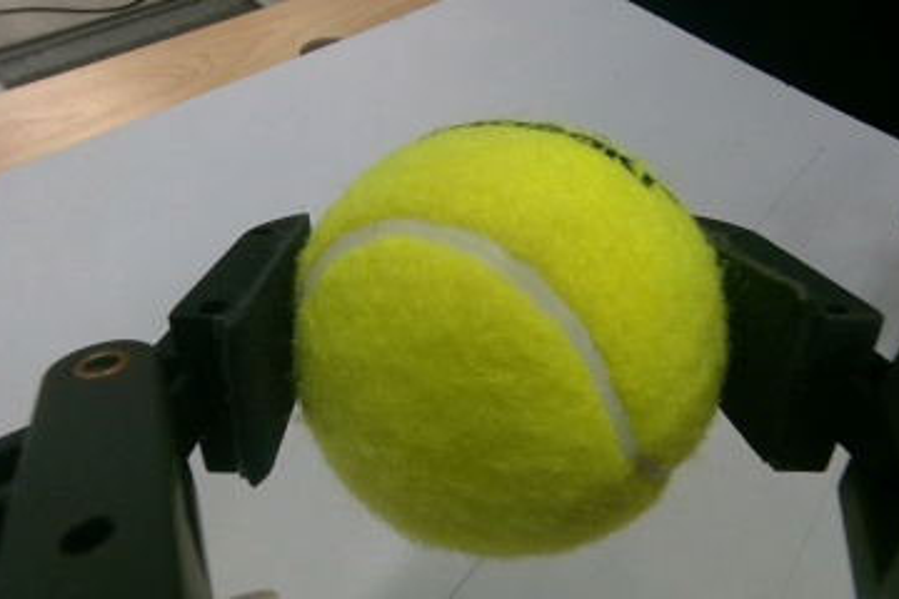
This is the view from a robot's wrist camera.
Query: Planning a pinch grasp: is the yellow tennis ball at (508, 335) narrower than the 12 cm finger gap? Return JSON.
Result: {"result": true}
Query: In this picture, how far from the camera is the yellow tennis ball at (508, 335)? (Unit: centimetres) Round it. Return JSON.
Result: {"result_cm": 7}
